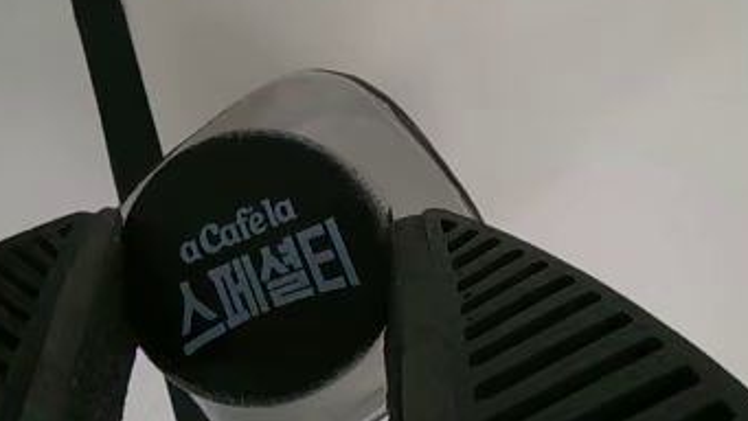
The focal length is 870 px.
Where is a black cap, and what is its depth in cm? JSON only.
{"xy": [255, 233], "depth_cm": 11.4}
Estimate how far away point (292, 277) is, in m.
0.113
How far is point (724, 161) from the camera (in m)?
0.300
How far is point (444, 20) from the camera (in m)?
0.315
